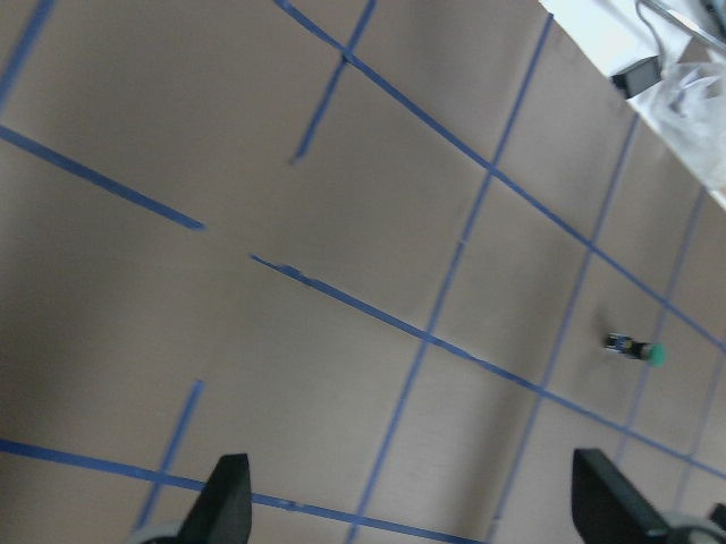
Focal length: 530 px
excess range of the spot at (300, 398) relative to the spot at (131, 459) (millimetres): 85
excess range of the spot at (665, 256) relative to the spot at (153, 121) (millimetres): 438
excess range of the spot at (397, 499) relative to the spot at (127, 155) (millimetres): 203
the spot at (284, 99) distance from lens (millimetres): 542
measured distance the spot at (397, 499) to the spot at (284, 99) (millimetres): 505
the spot at (665, 256)–the spot at (127, 155) distance (millimetres): 865
